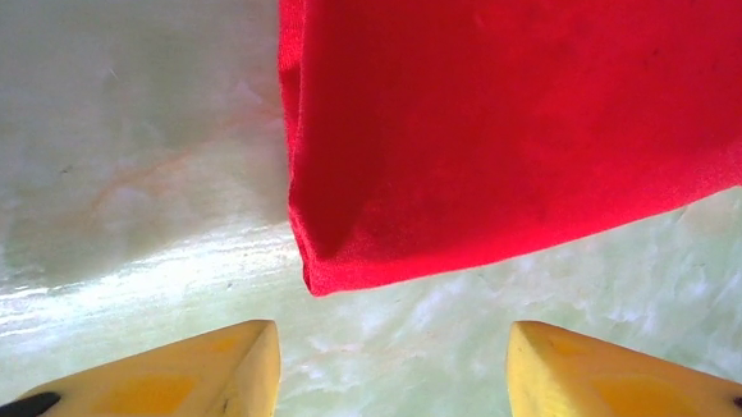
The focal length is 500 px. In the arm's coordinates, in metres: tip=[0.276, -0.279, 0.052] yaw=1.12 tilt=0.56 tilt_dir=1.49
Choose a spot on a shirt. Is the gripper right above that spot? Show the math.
Shirt: at (527, 56)
Going straight down, the gripper lands at: (343, 262)
Offset right in the picture ≈ 0.056 m
Offset up in the picture ≈ 0.042 m
Picture right, in the arm's axes = (cos(yaw), sin(yaw)) = (cos(1.12), sin(1.12)) = (0.436, 0.900)
Picture up, in the arm's axes = (-sin(yaw), cos(yaw)) = (-0.900, 0.436)
Move = offset right × picture right + offset up × picture up = 0.056 × (0.436, 0.900) + 0.042 × (-0.900, 0.436) = (-0.013, 0.069) m
Goal = tip + move = (0.276, -0.279) + (-0.013, 0.069) = (0.263, -0.210) m
Length of the move = √((-0.013)² + 0.069²) = 0.070 m
Lined up (within 0.02 m)? 0.070 ≥ 0.02, so no
